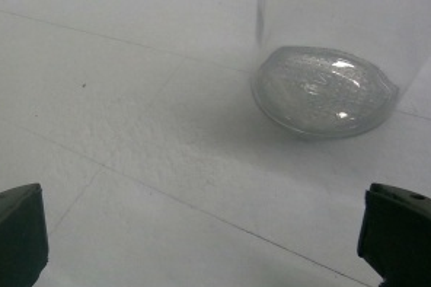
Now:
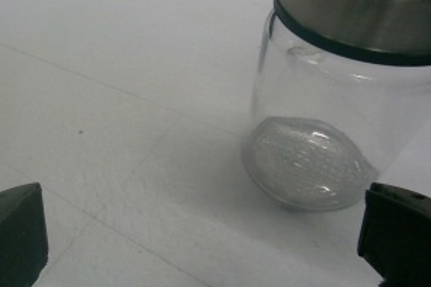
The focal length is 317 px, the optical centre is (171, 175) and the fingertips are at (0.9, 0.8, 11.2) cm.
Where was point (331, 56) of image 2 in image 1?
out of view
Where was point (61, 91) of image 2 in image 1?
[62, 48]
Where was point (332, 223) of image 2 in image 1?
[352, 149]
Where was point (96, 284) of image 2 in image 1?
[110, 228]
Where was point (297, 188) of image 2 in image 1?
[313, 117]
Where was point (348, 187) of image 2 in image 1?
[368, 109]
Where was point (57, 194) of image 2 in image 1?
[65, 147]
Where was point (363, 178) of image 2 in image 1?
[384, 98]
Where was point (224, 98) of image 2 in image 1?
[229, 35]
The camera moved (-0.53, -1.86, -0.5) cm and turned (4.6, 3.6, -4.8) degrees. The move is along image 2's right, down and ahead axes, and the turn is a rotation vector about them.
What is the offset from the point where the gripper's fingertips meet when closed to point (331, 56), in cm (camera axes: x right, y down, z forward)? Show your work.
Match in image 1: out of view, so can't triangulate
Depth ≈ 14.7 cm
Right of the camera = (x - centre x) * depth / focal length = (331 - 171) * 14.7 / 317 = 7.4 cm
Down from the camera = (y - centre y) * depth / focal length = (56 - 175) * 14.7 / 317 = -5.5 cm
Offset = (right, down, depth) - fingertips = (7.4, -5.5, 14.7) - (0.9, 0.8, 11.2) = (6.5, -6.3, 3.5) cm
If I closed now, would that point be between the fingertips? no
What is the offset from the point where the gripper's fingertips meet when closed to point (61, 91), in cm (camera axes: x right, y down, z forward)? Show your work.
Match in image 1: (62, 48)
Lens distortion: small
Corrected for the turn = (62, 48) rotated by (-4.6, -3.6, 4.8) degrees = (53, 65)
Shift in y = 65 - 91 = -26 px
Pixels from centre = 65 - 175 = -110 px
Depth = (focal length * move down - pixels from centre * move ahead) / shift = (317 * (-1.86) - (-110) * (-0.5)) / (-26) = (-589.62 - 55) / (-26) = -644.62 / (-26) = 24.8 cm
Right of the camera ≈ -8.7 cm
Down from the camera ≈ -6.7 cm
Offset = (right, down, depth) - fingertips = (-8.7, -6.7, 24.8) - (0.9, 0.8, 11.2) = (-9.6, -7.5, 13.6) cm
If I closed now, would that point be between the fingertips? no
